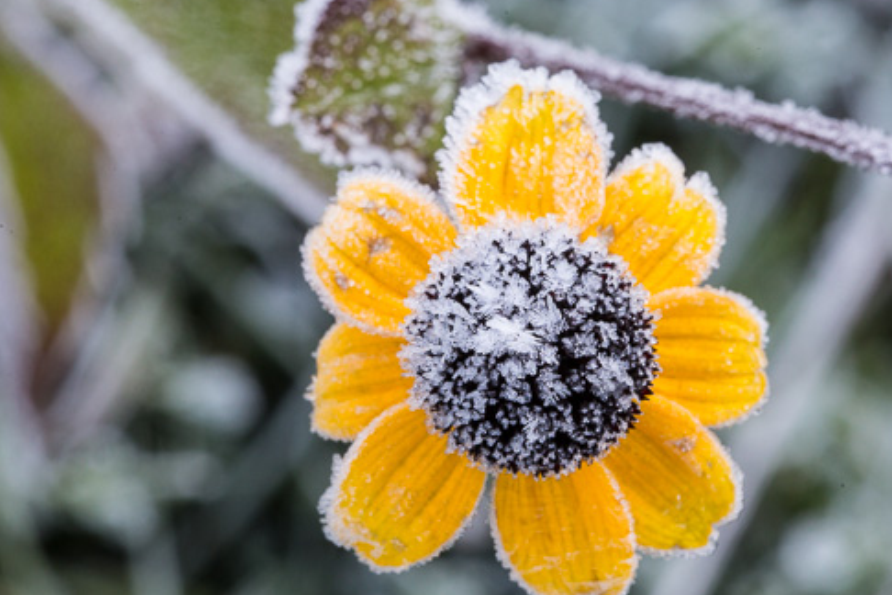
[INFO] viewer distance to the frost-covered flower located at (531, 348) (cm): 11.4
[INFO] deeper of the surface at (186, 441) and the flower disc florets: surface at (186, 441)
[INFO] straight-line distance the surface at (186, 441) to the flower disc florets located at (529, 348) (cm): 9.9
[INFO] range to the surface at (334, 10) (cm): 12.8
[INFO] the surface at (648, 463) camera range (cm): 12.0
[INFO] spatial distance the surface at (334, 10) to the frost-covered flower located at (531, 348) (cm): 2.8
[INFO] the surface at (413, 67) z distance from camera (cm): 13.1
